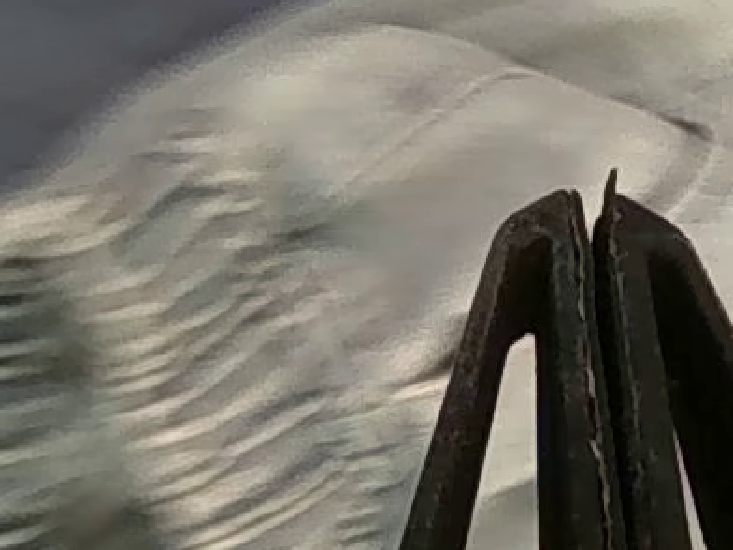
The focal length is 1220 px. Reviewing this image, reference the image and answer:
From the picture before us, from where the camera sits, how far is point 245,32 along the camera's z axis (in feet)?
0.962

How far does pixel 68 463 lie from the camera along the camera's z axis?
10.43 inches

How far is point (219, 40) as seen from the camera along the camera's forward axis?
0.296 m

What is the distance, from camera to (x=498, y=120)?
0.287m

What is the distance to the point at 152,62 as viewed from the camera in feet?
0.955

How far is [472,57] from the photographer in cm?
28.7

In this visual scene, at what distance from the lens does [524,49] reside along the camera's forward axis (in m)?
0.309

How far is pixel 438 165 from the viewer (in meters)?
0.280

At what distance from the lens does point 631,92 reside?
1.032 feet
